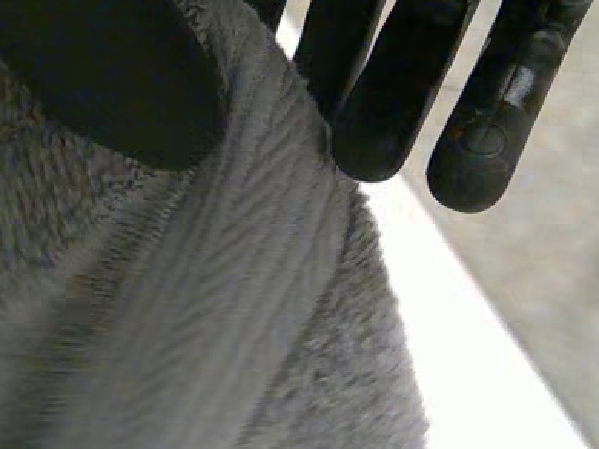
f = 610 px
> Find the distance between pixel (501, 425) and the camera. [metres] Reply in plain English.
The distance from the camera to pixel (501, 425) is 0.446m.
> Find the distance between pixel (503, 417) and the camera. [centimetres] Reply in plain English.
The camera is separated from pixel (503, 417) by 45.8cm.
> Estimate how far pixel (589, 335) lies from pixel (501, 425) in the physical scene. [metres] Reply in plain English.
The vector from pixel (501, 425) to pixel (589, 335) has a length of 0.154m.
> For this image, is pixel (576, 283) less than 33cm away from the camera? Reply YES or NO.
NO
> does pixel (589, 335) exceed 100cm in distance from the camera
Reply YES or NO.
NO
